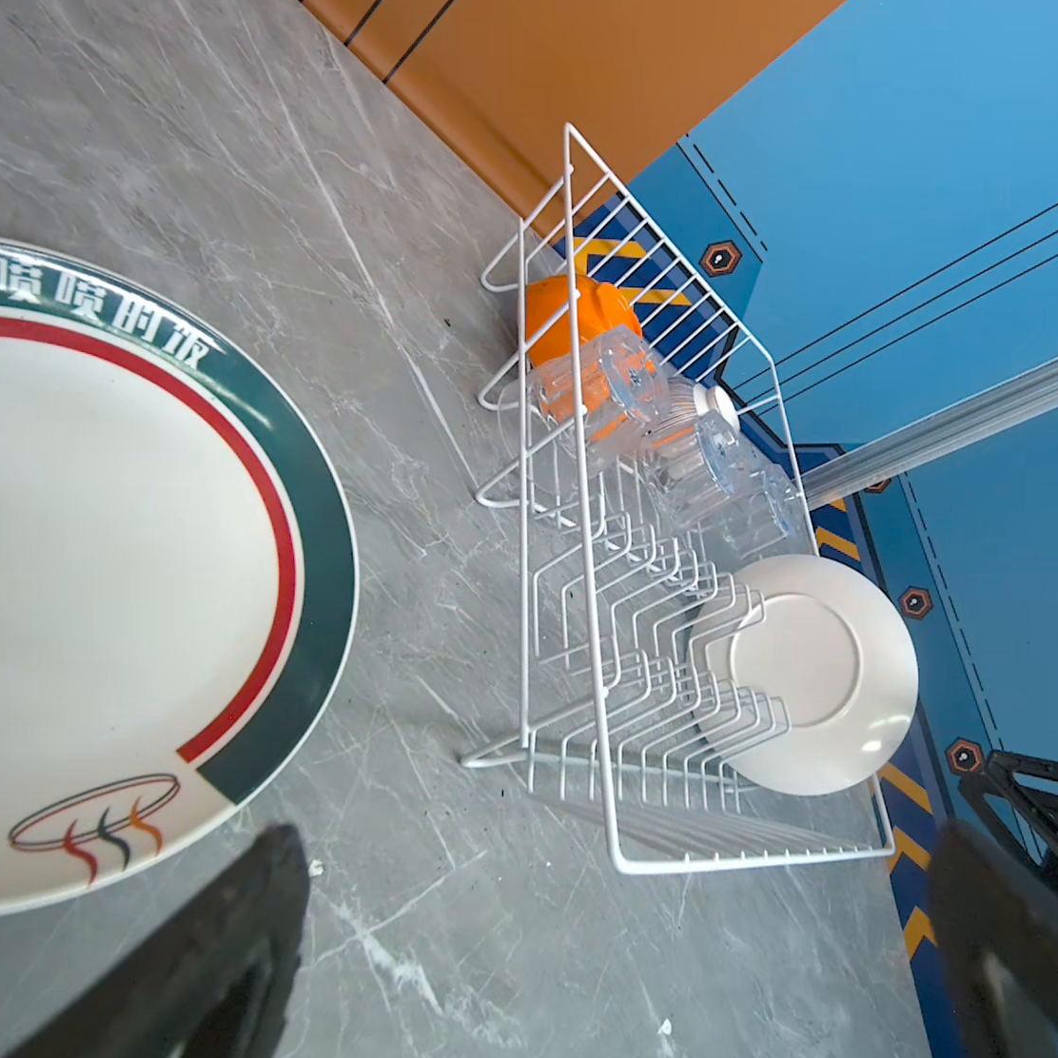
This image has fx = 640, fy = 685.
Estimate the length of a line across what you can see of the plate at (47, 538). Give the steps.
Actual size ~ 20.0 cm
Edges: (44, 251), (44, 902)
Size in pixels = 902 - 251 = 651 px
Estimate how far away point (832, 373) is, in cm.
87.2
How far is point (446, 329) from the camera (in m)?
0.456
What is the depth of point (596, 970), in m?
0.359
